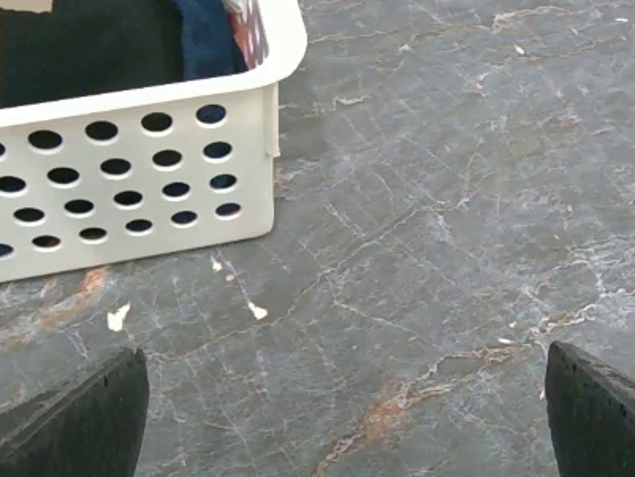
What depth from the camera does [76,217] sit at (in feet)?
0.71

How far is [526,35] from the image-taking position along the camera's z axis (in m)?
0.32

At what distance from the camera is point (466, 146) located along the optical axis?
28.2 centimetres

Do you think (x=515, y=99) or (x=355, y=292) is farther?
(x=515, y=99)

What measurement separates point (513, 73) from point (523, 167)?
0.181ft

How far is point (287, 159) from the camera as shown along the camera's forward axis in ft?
0.91

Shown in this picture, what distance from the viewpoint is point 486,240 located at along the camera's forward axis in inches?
10.03

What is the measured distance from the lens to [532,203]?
265 mm

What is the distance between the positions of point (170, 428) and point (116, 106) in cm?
9.9

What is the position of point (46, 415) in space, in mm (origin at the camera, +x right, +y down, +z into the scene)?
(-41, 27, 104)

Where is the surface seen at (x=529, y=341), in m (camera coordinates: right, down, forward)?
(0.073, 0.035, 0.231)

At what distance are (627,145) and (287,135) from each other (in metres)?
0.14

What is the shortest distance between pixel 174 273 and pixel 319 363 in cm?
6.2

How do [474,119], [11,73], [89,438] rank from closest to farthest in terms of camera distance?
1. [89,438]
2. [11,73]
3. [474,119]

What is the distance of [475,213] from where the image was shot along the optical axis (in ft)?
0.86

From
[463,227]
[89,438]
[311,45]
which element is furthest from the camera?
[311,45]

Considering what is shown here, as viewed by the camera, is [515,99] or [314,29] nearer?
[515,99]

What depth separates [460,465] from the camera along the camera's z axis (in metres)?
0.21

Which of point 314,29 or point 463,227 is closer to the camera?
point 463,227

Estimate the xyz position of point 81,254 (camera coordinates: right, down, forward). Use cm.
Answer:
(-7.9, 0.6, 23.5)

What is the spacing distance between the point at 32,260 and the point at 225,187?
70 mm

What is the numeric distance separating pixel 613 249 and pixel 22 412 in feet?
0.71

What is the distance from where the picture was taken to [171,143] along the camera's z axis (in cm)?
19.6
